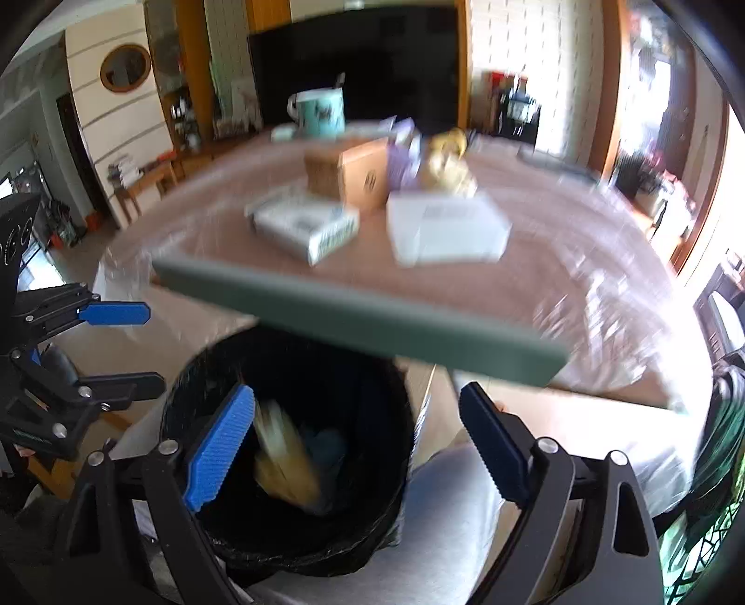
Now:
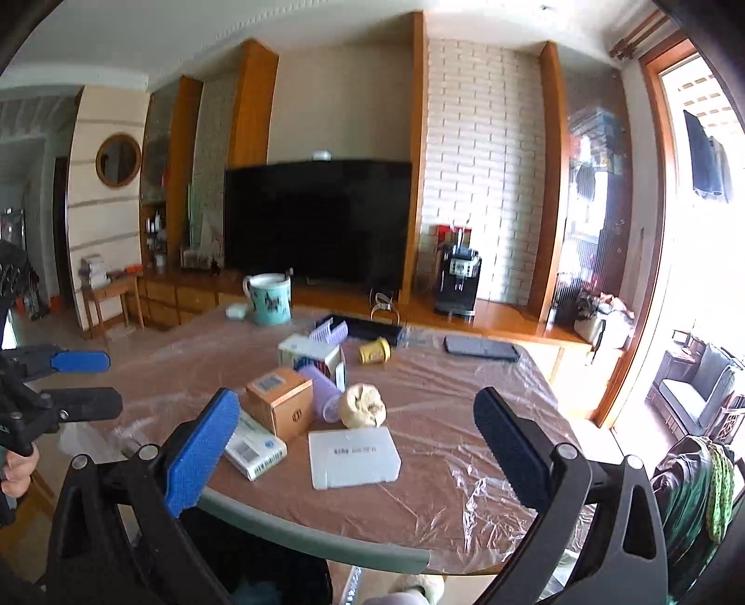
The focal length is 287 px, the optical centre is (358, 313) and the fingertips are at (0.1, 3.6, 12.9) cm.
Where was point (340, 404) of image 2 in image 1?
[422, 173]
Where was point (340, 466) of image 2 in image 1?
[433, 228]
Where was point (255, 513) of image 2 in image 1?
[323, 291]
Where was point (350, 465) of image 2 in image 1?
[445, 228]
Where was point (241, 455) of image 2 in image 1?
[300, 226]
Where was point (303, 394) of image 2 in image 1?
[377, 158]
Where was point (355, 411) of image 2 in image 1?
[441, 178]
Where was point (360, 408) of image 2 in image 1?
[447, 175]
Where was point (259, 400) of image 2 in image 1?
[320, 165]
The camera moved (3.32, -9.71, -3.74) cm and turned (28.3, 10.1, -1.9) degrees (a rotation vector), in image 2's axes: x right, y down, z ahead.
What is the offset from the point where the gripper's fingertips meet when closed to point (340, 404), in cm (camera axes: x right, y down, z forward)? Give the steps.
Match in image 1: (422, 173)
Lens distortion: too large to triangulate
Depth by eye ≈ 29.2 cm
Right of the camera ≈ -1.9 cm
Down from the camera ≈ 9.7 cm
Offset = (right, down, depth) − fingertips = (-1.9, 9.7, 29.2) − (0.1, 3.6, 12.9) = (-2.0, 6.1, 16.3) cm
Would the fingertips close on that exact spot? no
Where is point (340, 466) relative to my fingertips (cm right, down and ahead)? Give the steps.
Match in image 1: (433, 228)
Lens distortion: too large to triangulate
Depth by eye ≈ 22.7 cm
Right of the camera ≈ -1.6 cm
Down from the camera ≈ 13.5 cm
Offset = (right, down, depth) − fingertips = (-1.6, 13.5, 22.7) − (0.1, 3.6, 12.9) = (-1.7, 9.9, 9.8) cm
Would the fingertips close on that exact spot? no
